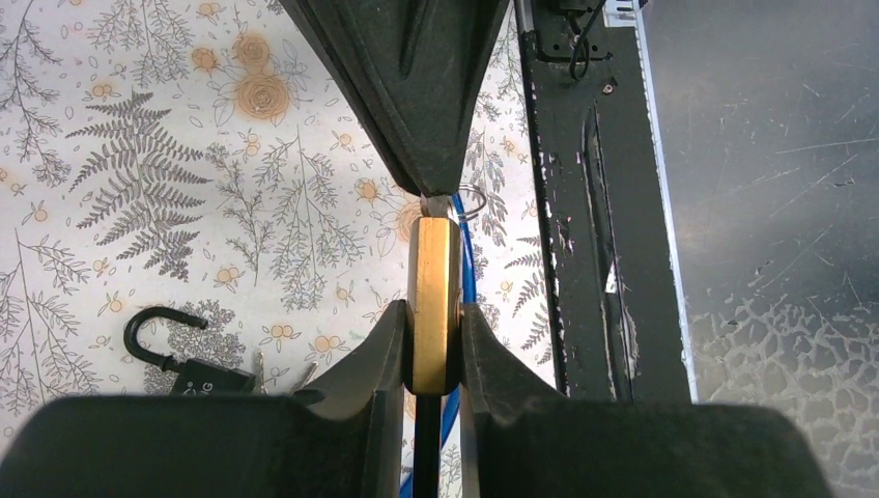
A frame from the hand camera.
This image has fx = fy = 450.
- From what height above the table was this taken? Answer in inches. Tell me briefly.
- The camera is at 14.8 inches.
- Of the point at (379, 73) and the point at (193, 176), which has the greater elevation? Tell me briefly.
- The point at (379, 73) is higher.
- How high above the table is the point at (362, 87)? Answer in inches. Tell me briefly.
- It's 10.4 inches up.
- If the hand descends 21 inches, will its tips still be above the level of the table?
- nope
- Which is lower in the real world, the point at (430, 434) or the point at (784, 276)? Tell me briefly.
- It's the point at (784, 276).
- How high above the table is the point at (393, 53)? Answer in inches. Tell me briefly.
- Its height is 10.6 inches.
